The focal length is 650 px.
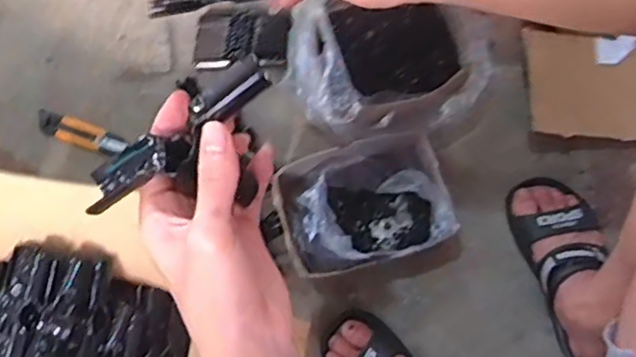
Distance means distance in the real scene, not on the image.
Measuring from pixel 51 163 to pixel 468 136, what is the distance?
0.587 m

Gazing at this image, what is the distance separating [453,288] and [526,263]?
10.6 centimetres

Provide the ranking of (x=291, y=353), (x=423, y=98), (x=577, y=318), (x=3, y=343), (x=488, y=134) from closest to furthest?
(x=291, y=353) < (x=3, y=343) < (x=577, y=318) < (x=423, y=98) < (x=488, y=134)

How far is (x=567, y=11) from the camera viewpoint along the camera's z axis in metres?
0.461

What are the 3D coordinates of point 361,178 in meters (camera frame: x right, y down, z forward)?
(0.059, -0.001, 0.878)

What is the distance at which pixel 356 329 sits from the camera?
83.0cm

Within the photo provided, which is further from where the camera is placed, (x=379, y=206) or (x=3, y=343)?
(x=379, y=206)

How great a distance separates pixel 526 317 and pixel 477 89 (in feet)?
1.023

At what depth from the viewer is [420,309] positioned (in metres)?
0.849

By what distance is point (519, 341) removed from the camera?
2.832ft

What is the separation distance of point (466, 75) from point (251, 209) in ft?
1.702

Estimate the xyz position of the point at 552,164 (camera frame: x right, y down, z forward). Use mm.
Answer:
(324, -20, 893)

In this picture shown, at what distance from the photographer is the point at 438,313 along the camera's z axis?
33.57 inches

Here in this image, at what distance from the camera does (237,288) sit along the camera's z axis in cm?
34.5

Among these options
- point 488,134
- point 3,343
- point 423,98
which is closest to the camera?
point 3,343

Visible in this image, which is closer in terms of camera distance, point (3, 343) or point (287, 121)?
point (3, 343)

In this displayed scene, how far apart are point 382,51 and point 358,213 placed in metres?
0.227

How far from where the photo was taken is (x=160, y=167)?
38.1cm

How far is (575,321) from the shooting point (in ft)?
2.532

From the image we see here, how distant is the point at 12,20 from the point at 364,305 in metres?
0.676

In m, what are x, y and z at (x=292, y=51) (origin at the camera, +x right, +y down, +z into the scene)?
(-0.034, -0.172, 0.875)

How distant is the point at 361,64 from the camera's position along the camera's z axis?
2.975 ft

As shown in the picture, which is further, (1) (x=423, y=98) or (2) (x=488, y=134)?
(2) (x=488, y=134)
